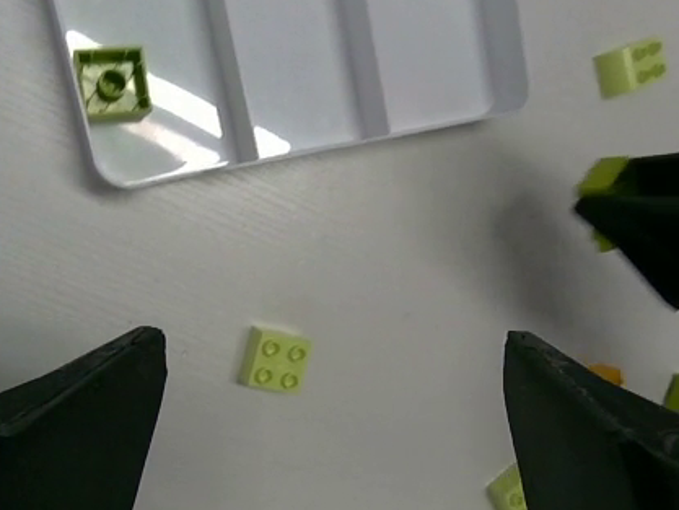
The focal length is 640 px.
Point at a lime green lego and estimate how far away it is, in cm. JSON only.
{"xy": [277, 356], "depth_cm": 36.5}
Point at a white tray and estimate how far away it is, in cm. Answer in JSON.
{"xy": [306, 12], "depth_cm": 36.9}
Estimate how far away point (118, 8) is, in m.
0.33
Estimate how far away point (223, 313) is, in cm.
36.7
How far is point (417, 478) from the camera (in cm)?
43.6
